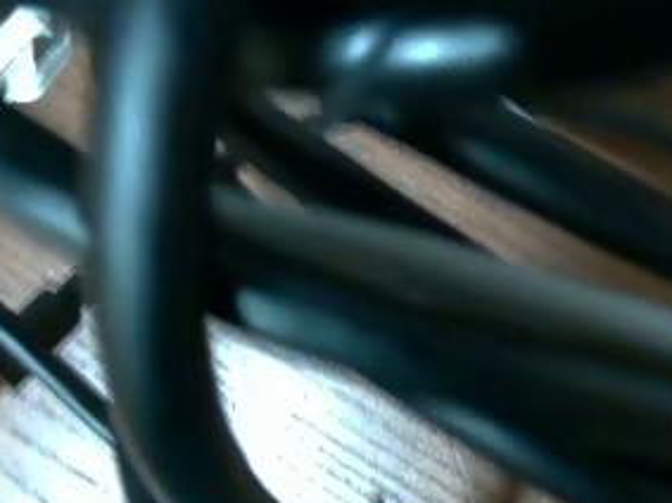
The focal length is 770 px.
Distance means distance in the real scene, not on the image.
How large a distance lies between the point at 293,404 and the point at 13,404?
6.5cm

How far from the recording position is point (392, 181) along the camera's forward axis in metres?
0.154

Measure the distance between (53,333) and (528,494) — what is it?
106 mm

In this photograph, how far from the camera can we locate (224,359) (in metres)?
0.162

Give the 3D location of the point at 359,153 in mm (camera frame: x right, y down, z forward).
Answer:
(5, -19, 155)

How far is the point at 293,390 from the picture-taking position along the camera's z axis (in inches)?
6.26

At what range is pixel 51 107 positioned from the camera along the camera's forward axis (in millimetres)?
167

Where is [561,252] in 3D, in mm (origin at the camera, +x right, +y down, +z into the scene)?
(44, 0, 149)

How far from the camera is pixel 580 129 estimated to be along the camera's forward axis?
147 millimetres

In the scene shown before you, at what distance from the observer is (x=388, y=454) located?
0.510 feet

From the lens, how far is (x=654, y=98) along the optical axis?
0.470ft

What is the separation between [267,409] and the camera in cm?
16.0

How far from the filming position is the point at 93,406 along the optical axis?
0.549 ft

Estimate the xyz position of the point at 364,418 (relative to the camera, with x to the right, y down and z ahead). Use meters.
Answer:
(0.006, 0.034, 0.156)
